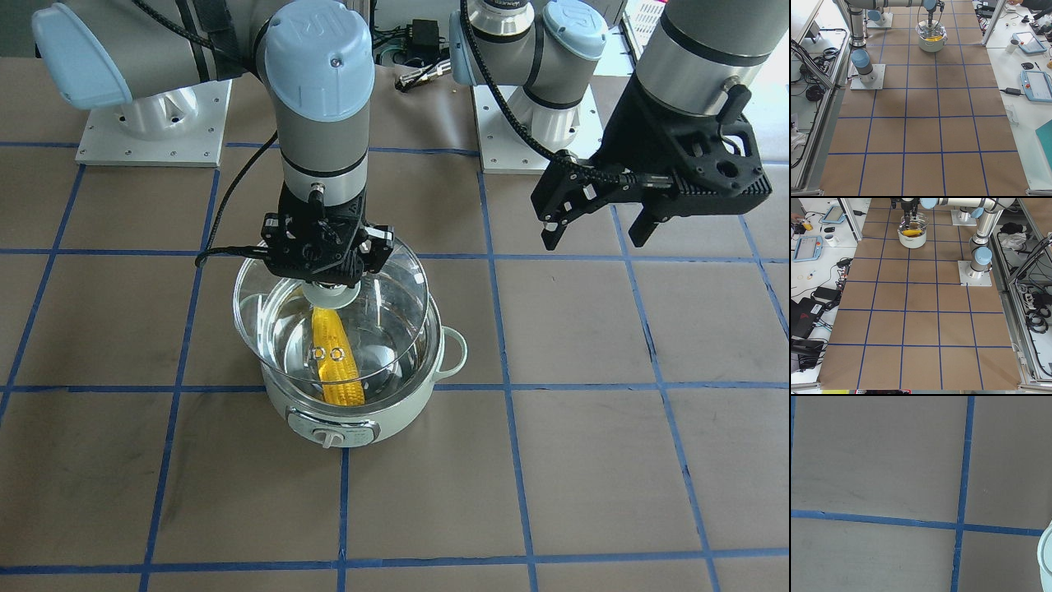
Estimate how far from the lens the spot at pixel (890, 482) is. Measure in centimeters. Roughly is fine.
approximately 50 cm
How much distance separates the camera from the spot at pixel (967, 439) (centimeters)? Roughly is fine.
approximately 49 cm
How far off is the spot at pixel (891, 493) from whoever took this picture (centimeters)? Roughly is fine.
approximately 50 cm
Where along the depth axis is the spot at pixel (910, 401), counting from the camera (centimeters)? Roughly is fine.
approximately 49 cm
What depth would a depth sensor at the camera report for the spot at pixel (818, 572) (centimeters)? Roughly is fine.
approximately 51 cm
